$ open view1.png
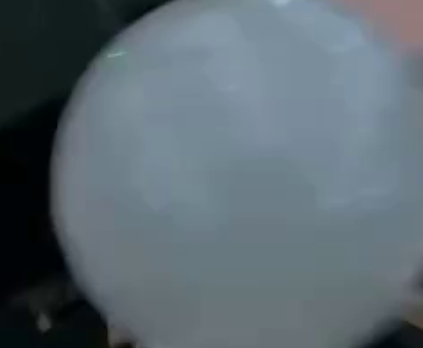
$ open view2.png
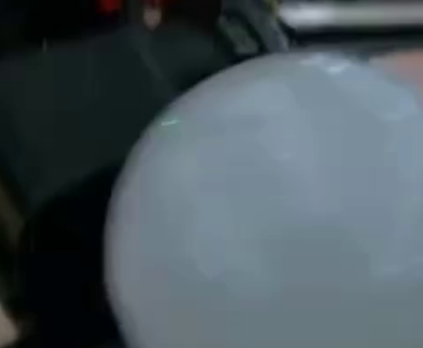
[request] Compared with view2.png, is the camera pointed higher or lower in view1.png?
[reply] Lower.
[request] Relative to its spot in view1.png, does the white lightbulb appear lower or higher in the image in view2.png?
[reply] Lower.
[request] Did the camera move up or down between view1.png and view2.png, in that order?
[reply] Up.
